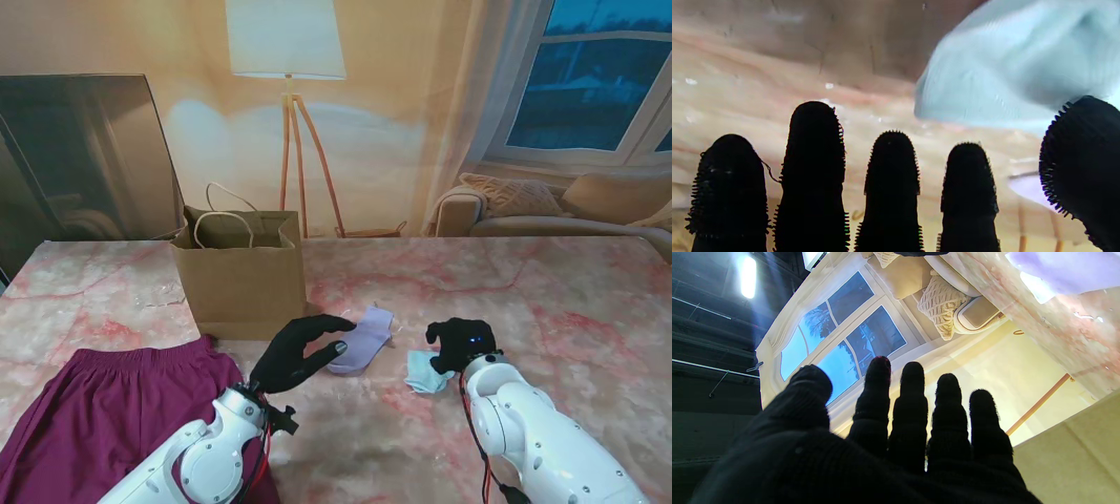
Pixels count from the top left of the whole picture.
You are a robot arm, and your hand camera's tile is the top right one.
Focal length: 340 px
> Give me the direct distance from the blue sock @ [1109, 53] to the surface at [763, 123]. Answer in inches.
Somewhere around 6.3 in.
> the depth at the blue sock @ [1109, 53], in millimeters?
Maybe 91 mm.
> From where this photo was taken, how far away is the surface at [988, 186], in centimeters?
11.2 cm, roughly.
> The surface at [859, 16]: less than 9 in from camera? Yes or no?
yes
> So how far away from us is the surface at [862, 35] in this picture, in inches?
It's about 4.3 in away.
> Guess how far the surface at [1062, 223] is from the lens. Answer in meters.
Its depth is about 0.377 m.
